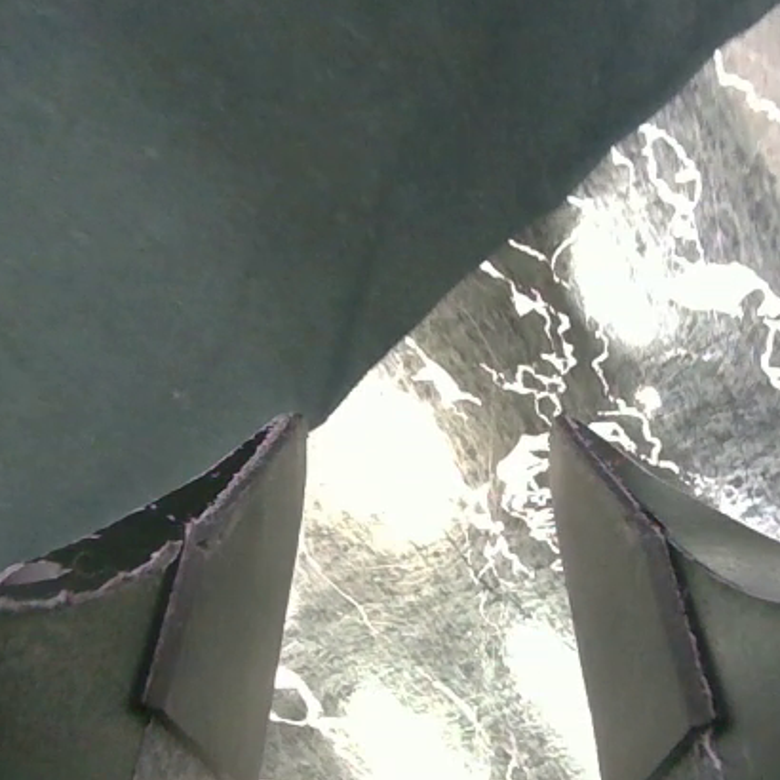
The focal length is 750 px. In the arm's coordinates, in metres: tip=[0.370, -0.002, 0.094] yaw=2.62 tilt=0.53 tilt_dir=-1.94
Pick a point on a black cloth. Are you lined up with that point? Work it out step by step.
Black cloth: at (174, 136)
Where the gripper would land: (451, 309)
Error right in the image ~ -0.080 m
Error up in the image ~ 0.052 m
Image right, in the arm's axes = (cos(yaw), sin(yaw)) = (cos(2.62), sin(2.62)) = (-0.867, 0.498)
Image up, in the arm's axes = (-sin(yaw), cos(yaw)) = (-0.498, -0.867)
Move = error right * image right + error up * image up = -0.080 * (-0.867, 0.498) + 0.052 * (-0.498, -0.867) = (0.043, -0.085) m
Goal = tip + move = (0.370, -0.002) + (0.043, -0.085) = (0.413, -0.087) m
Length of the move = sqrt(0.043**2 + (-0.085)**2) = 0.095 m
Lined up (within 0.02 m)? 0.095 >= 0.02, so no
